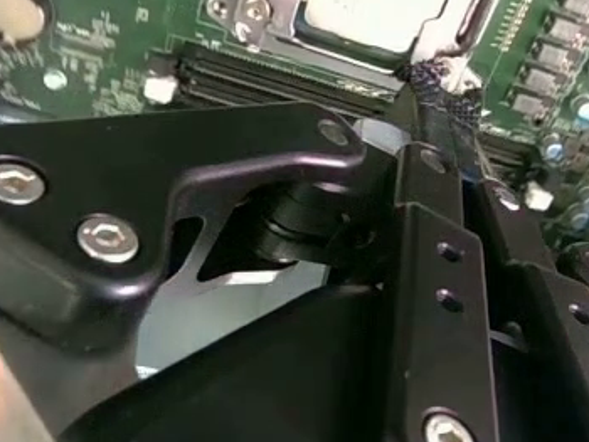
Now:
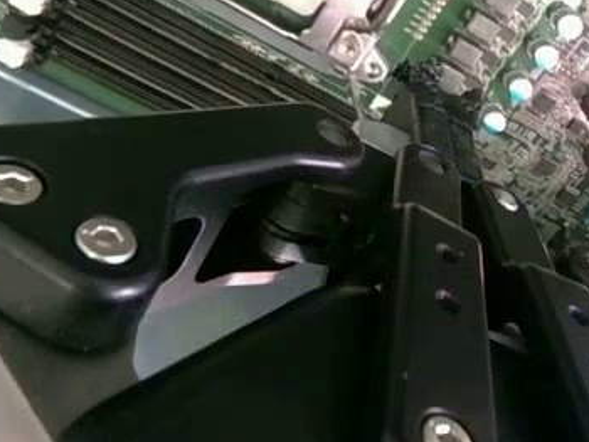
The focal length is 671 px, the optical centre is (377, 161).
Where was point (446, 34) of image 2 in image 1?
[530, 42]
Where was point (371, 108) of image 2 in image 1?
hidden
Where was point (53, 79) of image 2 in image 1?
hidden
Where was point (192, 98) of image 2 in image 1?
hidden
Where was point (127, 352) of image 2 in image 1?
on the gripper
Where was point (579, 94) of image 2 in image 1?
out of view
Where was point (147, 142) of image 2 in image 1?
on the gripper
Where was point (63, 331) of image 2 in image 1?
on the gripper
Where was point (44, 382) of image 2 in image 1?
on the gripper
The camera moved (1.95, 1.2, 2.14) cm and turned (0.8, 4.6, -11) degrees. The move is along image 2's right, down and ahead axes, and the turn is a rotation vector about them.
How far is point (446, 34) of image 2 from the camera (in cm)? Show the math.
Same point in image 1: (530, 42)
Lens distortion: small
Corrected for the turn = (530, 42) rotated by (-0.8, -4.6, 11) degrees = (493, 79)
Disparity in x = 493 - 446 = 47 px
Pixels from centre = 493 - 377 = 116 px
Depth = (focal length * move right - pixels from centre * move ahead) / disparity = (671 * 1.95 - 116 * 2.14) / 47 = (1308.45 - 248.24) / 47 = 1060.21 / 47 = 22.6 cm
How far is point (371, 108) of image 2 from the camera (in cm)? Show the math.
Same point in image 1: hidden, so can't triangulate
Estimated depth ≈ 23.9 cm
